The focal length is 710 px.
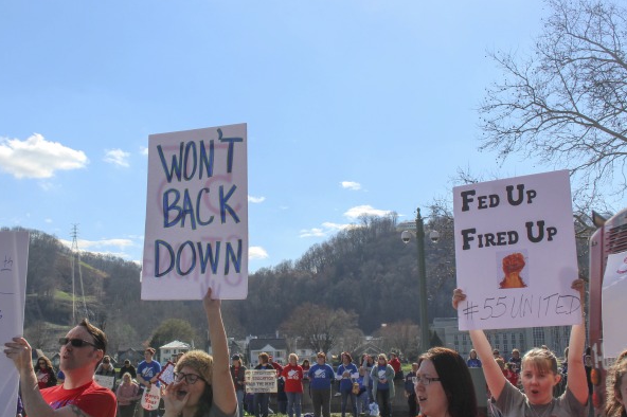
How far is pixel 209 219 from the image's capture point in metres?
3.95

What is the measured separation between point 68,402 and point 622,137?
60.1ft

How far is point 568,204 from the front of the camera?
427cm

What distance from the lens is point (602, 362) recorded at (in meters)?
6.04

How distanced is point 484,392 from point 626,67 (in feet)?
32.2

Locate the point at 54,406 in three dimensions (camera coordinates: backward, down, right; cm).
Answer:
(-338, 96, -125)

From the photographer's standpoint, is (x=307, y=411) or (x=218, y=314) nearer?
(x=218, y=314)

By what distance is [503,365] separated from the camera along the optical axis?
14.7 metres

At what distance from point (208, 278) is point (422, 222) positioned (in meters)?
17.7

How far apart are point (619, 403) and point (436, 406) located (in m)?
1.16

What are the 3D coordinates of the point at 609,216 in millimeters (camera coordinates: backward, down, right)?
(-7053, 77, 2846)

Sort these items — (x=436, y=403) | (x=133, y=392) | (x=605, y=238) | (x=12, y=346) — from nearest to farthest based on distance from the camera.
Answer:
(x=436, y=403)
(x=12, y=346)
(x=605, y=238)
(x=133, y=392)

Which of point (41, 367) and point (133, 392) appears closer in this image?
point (41, 367)

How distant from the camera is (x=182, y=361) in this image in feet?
10.8

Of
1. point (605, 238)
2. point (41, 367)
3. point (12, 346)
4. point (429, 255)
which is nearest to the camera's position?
point (12, 346)

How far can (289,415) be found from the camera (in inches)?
650

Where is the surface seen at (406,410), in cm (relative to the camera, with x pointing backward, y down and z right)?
(-1855, 520, 238)

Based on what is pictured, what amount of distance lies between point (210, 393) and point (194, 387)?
0.09 metres

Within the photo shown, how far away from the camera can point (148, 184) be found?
4.08 metres

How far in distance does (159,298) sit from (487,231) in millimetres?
2030

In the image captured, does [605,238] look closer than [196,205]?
No

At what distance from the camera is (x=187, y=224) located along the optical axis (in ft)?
13.1

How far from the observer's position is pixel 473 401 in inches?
120
